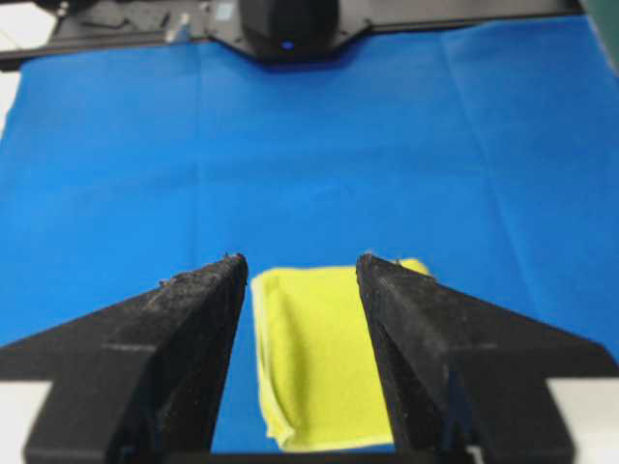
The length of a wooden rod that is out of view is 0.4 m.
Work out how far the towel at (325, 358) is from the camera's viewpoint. 464 mm
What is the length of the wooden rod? The length of the wooden rod is 0.4 m.
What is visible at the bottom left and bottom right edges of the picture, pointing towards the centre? The gripper's two black fingers
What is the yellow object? A piece of cloth
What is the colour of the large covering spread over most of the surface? The large covering is blue.
